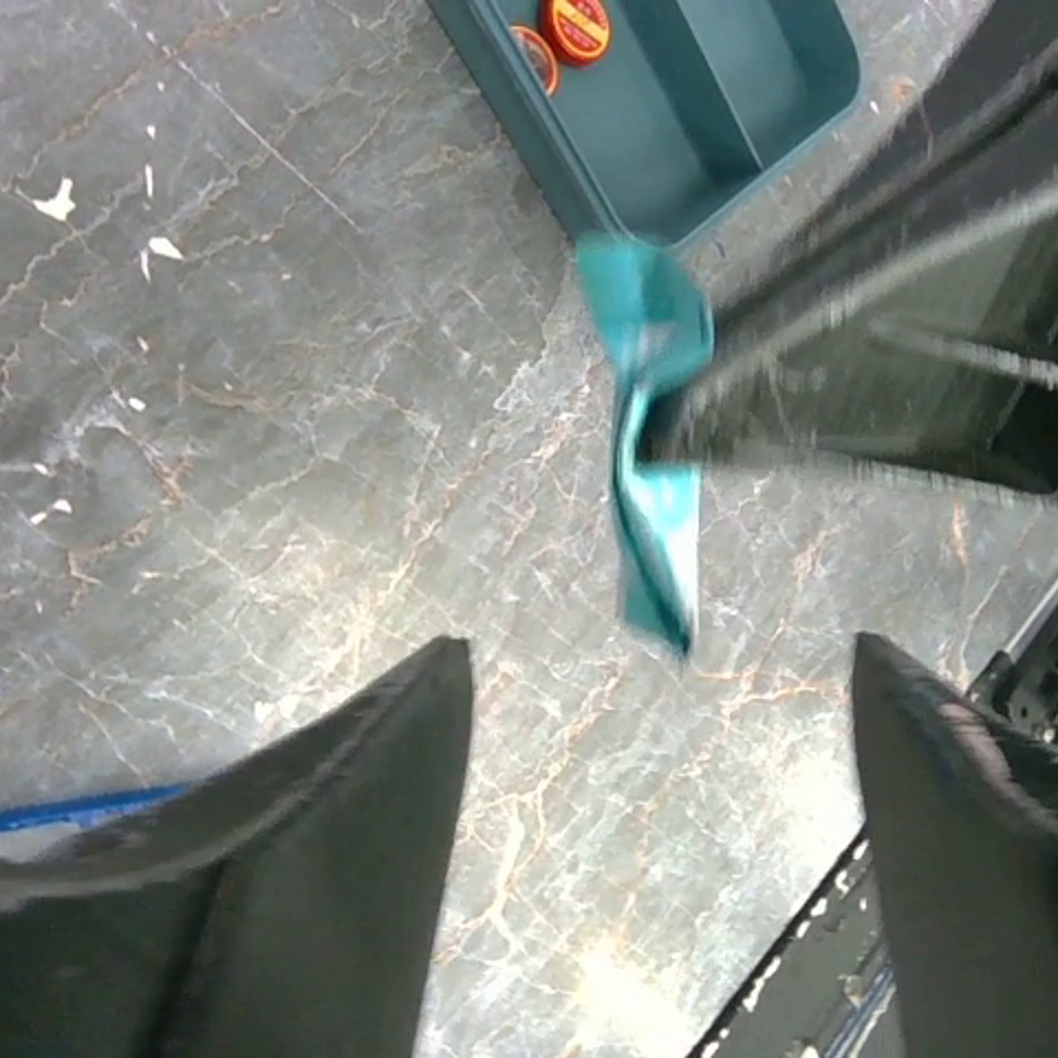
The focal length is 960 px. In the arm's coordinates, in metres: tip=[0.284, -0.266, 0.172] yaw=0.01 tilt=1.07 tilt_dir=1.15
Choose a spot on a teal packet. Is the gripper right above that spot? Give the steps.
Teal packet: at (664, 521)
Spot straight below the gripper: (326, 614)
Gap right in the picture ~ -0.004 m
Gap up in the picture ~ 0.020 m
Picture right, in the arm's axes = (cos(yaw), sin(yaw)) = (cos(0.01), sin(0.01)) = (1.000, 0.010)
Picture up, in the arm's axes = (-sin(yaw), cos(yaw)) = (-0.010, 1.000)
Move = gap right * picture right + gap up * picture up = -0.004 * (1.000, 0.010) + 0.020 * (-0.010, 1.000) = (-0.004, 0.020) m
Target = tip + move = (0.284, -0.266) + (-0.004, 0.020) = (0.280, -0.246) m
Distance to move = sqrt((-0.004)**2 + 0.020**2) = 0.02040 m
Lined up (within 0.02 m)? 0.02040 >= 0.02, so no
